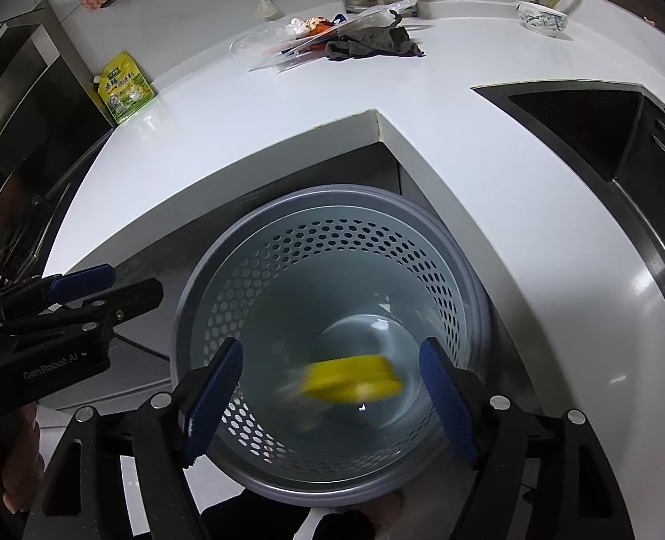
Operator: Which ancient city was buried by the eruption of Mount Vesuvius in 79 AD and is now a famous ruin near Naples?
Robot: Pompeii was buried by that eruption.
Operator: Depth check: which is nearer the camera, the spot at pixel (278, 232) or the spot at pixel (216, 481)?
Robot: the spot at pixel (278, 232)
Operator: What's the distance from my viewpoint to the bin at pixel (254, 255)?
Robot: about 29.9 centimetres
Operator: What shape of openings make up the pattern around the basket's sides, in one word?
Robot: Ovals
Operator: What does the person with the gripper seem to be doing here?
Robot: They seem to be dropping a yellow item into a basket.
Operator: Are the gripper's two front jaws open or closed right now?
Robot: They are open, with a wide gap between them.
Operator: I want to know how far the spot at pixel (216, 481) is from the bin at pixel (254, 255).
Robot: about 97.1 centimetres
